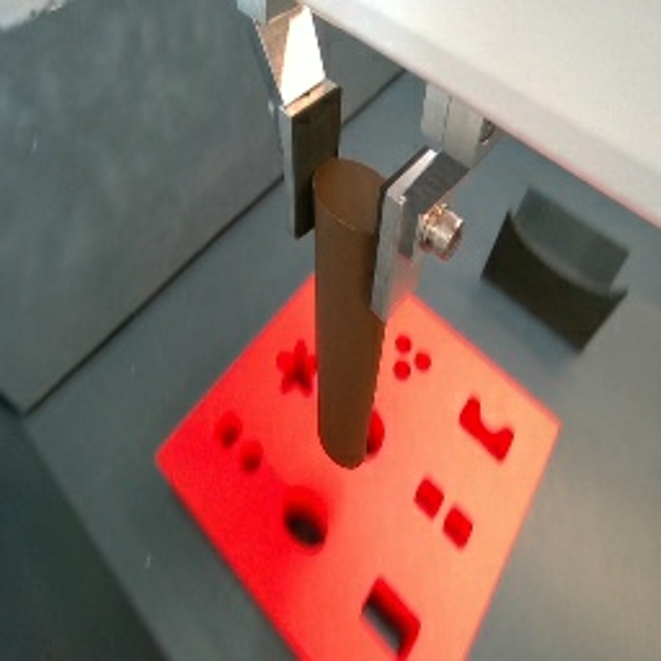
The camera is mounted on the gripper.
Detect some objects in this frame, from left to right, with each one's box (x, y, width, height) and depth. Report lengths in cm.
red board with holes: [158, 279, 400, 382], 28.0 cm
black curved block: [483, 191, 144, 158], 39.9 cm

